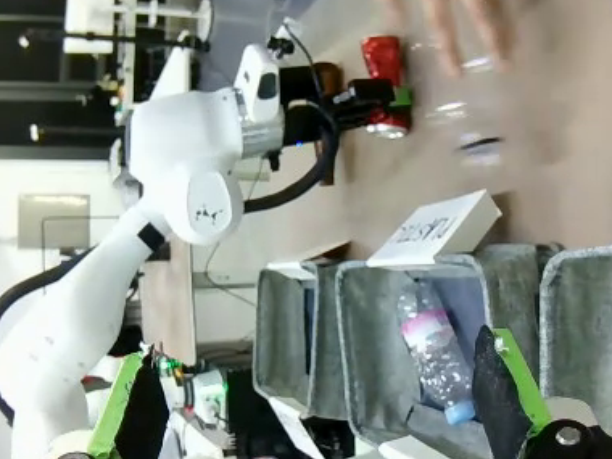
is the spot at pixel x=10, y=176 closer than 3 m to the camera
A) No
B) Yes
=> A) No
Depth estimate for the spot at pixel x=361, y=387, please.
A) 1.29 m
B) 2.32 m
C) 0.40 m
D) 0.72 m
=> D) 0.72 m
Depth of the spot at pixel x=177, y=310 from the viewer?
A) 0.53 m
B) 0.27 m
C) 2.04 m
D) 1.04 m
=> C) 2.04 m
